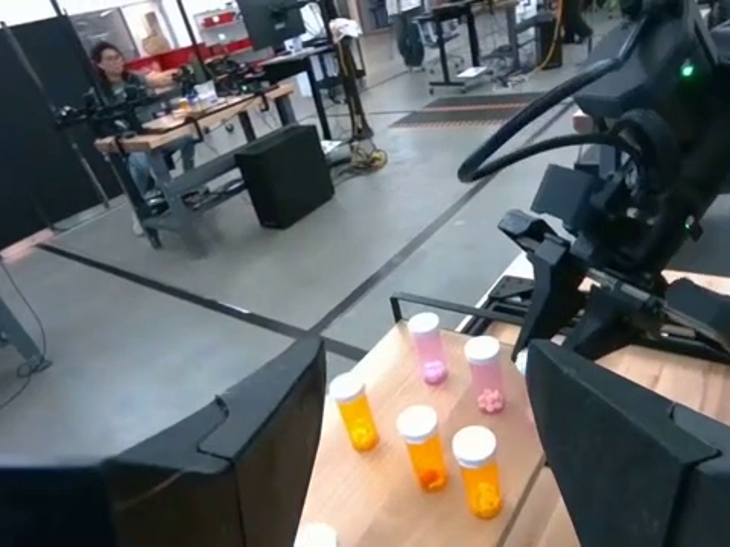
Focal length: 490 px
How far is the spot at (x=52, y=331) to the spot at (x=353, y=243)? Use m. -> 1.82
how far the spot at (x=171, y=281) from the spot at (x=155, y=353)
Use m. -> 0.78
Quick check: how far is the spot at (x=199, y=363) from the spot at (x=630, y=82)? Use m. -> 2.30
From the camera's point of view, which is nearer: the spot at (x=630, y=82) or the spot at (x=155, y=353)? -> spot at (x=630, y=82)
